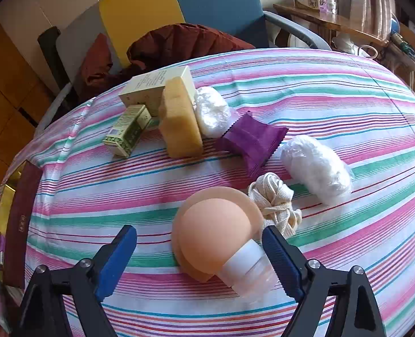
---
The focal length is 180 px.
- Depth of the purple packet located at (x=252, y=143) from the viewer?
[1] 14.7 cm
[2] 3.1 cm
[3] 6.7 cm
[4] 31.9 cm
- 1
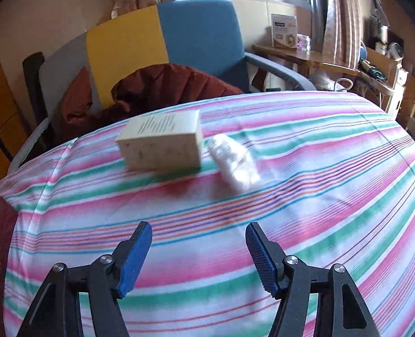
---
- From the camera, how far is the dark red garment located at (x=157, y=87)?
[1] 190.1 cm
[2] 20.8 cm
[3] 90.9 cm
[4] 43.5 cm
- 4
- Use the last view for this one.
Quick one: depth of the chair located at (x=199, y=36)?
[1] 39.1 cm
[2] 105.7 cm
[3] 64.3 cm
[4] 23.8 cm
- 3
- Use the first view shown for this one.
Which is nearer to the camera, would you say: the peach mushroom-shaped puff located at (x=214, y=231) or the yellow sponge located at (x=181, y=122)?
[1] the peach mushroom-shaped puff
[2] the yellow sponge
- 1
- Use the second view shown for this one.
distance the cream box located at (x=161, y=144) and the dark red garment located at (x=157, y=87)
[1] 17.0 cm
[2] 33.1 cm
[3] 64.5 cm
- 2
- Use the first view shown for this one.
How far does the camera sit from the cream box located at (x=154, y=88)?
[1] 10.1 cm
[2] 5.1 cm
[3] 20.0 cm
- 3
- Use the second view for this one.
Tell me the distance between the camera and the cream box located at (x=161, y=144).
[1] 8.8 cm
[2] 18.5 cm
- 2
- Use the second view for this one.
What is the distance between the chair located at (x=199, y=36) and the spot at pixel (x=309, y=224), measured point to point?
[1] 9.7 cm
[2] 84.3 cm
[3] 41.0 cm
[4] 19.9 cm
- 2
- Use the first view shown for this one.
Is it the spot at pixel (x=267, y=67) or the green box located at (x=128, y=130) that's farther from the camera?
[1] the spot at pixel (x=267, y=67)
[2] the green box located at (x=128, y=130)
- 1
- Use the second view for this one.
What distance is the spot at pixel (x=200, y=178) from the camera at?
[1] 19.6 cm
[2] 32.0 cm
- 1
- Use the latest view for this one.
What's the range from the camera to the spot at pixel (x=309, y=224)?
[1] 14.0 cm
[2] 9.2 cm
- 1
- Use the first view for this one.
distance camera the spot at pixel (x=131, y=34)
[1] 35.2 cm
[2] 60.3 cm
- 2
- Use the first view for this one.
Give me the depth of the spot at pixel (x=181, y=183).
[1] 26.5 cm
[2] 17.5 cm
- 2
